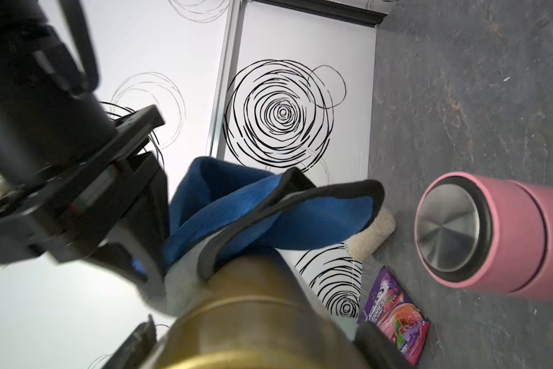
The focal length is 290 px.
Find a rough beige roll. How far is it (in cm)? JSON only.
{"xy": [362, 244], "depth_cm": 63.8}
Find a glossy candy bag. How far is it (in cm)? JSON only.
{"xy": [391, 311], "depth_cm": 52.5}
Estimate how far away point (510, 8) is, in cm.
40.7
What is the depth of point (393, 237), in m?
0.606
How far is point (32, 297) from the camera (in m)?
0.670
